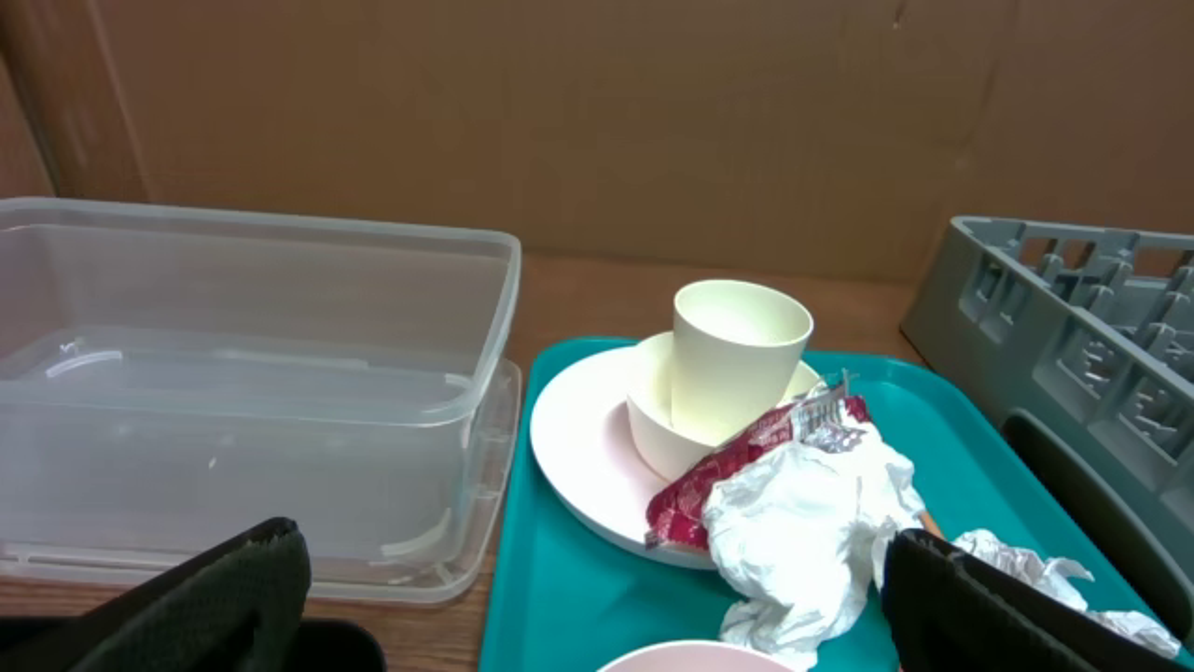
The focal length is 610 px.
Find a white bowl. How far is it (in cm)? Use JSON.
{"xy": [674, 450], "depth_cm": 31.2}
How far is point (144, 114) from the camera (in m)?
0.571
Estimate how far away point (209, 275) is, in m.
0.400
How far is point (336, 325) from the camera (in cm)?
41.5
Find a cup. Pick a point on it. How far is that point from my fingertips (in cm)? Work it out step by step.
Where the fingertips would meet: pixel (592, 552), depth ≈ 9.5 cm
Cup: pixel (728, 381), depth ≈ 31.0 cm
Ahead = object depth - fingertip depth = 31.0 - 9.5 = 21.5 cm
Right of the fingertips ≈ 6.7 cm
Down from the fingertips ≈ -1.1 cm
Total distance = √(ahead² + right² + down²) = √(21.5² + 6.7² + (-1.1)²) = 22.5 cm
